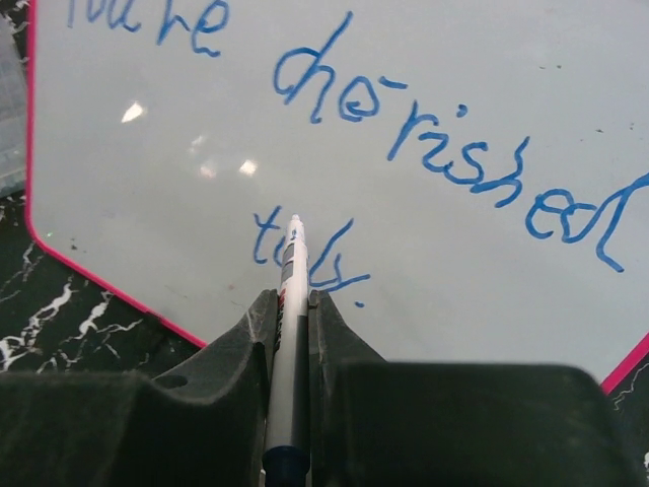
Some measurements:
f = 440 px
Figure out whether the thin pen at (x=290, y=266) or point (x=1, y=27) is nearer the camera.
thin pen at (x=290, y=266)
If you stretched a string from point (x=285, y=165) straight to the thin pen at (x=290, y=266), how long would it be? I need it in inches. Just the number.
4.4
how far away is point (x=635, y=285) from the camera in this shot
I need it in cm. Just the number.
21.0
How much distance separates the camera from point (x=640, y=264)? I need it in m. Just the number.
0.206
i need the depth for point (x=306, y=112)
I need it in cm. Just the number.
24.2
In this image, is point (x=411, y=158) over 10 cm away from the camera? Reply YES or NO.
YES.
